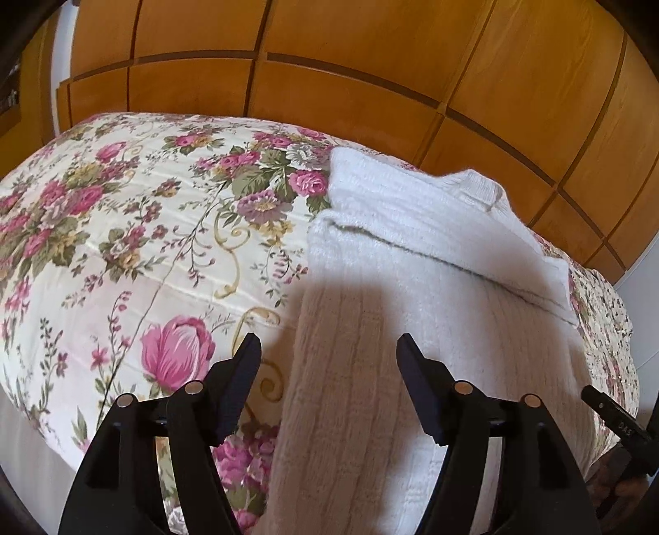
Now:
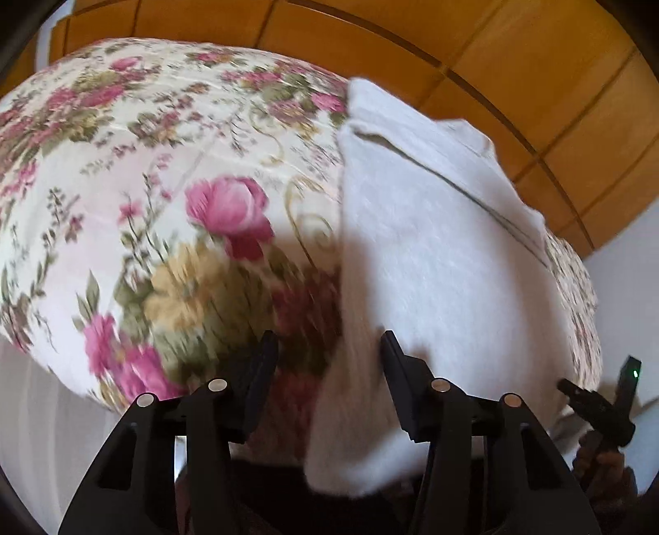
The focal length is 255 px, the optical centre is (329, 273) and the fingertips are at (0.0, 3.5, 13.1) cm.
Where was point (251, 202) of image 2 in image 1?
[197, 352]
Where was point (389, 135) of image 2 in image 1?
[368, 223]
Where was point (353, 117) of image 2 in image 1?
[329, 202]
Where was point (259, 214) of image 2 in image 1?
[204, 365]
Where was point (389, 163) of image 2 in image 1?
[367, 261]
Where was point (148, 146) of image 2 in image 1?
[113, 278]
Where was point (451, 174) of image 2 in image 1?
[447, 253]
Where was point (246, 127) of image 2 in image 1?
[208, 241]
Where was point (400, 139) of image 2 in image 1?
[382, 224]
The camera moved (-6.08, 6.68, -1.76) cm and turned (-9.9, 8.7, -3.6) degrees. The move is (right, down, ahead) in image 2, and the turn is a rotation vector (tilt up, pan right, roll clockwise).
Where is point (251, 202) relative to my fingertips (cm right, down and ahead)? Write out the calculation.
Match in image 1: (197, 352)
Lens distortion: too large to triangulate
Depth by eye ≈ 15.7 cm
Right of the camera ≈ -5.1 cm
Down from the camera ≈ -4.6 cm
From the fingertips = (right, down, depth) − fingertips = (-5.1, -4.6, 15.7) − (0.0, 3.5, 13.1) = (-5.1, -8.1, 2.6) cm
Between the fingers? no
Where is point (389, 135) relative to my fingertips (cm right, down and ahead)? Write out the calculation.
Match in image 1: (368, 223)
Lens distortion: too large to triangulate
Depth by eye ≈ 25.2 cm
Right of the camera ≈ 6.8 cm
Down from the camera ≈ -15.6 cm
From the fingertips = (right, down, depth) − fingertips = (6.8, -15.6, 25.2) − (0.0, 3.5, 13.1) = (6.8, -19.1, 12.1) cm
Between the fingers? no
